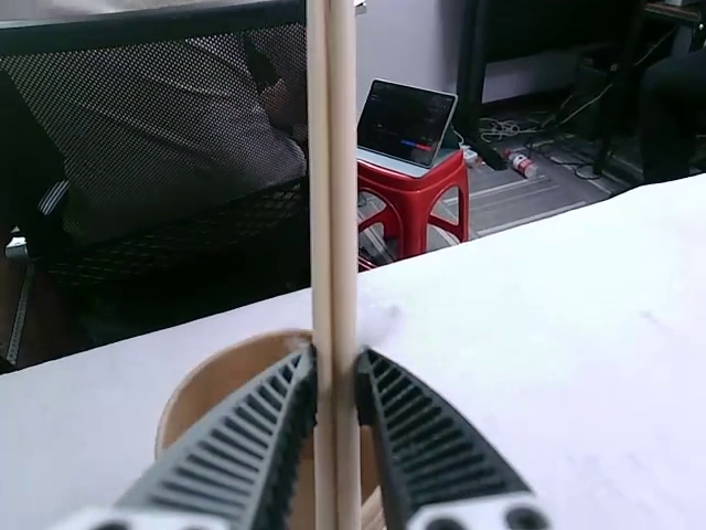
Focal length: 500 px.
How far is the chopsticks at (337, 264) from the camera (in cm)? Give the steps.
Real span ≈ 1.2 cm
Edge pixels: (311, 265), (356, 264)
Apparent span = √((356 − 311)² + (265 − 264)²) = 45 px
Depth = focal length × real span / apparent span = 500 × 1.2 / 45 = 13.3 cm
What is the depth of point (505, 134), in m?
2.175
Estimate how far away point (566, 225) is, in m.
0.514
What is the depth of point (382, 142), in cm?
132.2
